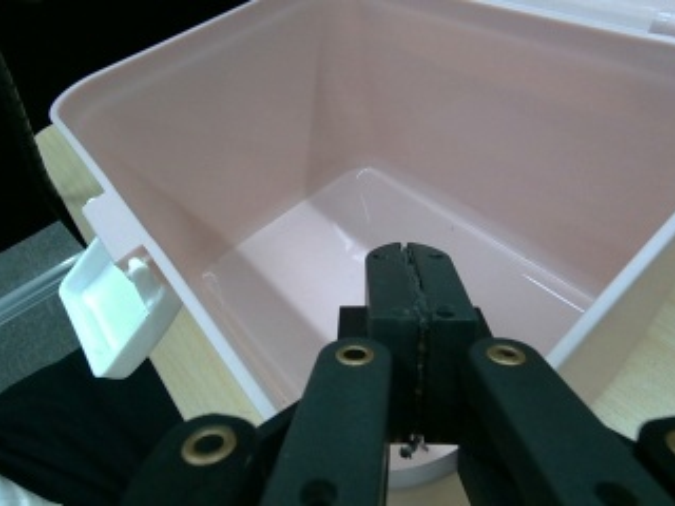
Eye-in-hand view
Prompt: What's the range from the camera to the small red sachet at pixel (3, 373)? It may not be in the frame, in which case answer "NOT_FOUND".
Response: NOT_FOUND

Prompt: Point to a pink box, then give the depth in millimetres. It may not be in the frame, in which case answer "NOT_FOUND".
Response: (659, 241), 75 mm

